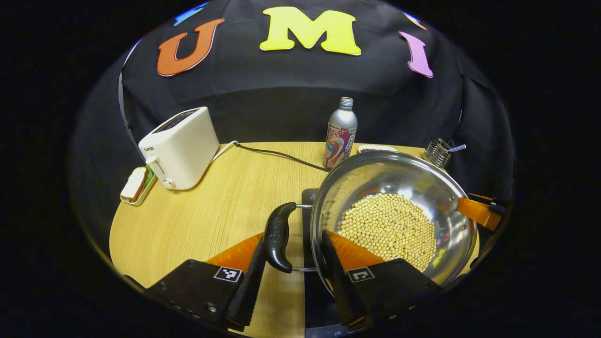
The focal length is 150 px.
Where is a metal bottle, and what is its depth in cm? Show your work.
Position in the image: (340, 136)
Endpoints: (327, 130), (355, 136)
Size in the image = √((355 − 327)² + (136 − 130)²) = 29 px
Physical size ≈ 5.7 cm
Depth = focal length × physical size / size in the image = 150 × 5.7 / 29 = 29.5 cm
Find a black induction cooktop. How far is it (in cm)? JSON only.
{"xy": [308, 195], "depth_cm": 29.2}
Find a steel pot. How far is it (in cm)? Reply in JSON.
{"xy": [404, 178], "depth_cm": 20.9}
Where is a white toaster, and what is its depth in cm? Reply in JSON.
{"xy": [180, 148], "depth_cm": 23.3}
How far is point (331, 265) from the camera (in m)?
0.088
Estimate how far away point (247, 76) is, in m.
0.385
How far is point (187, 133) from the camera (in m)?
0.253
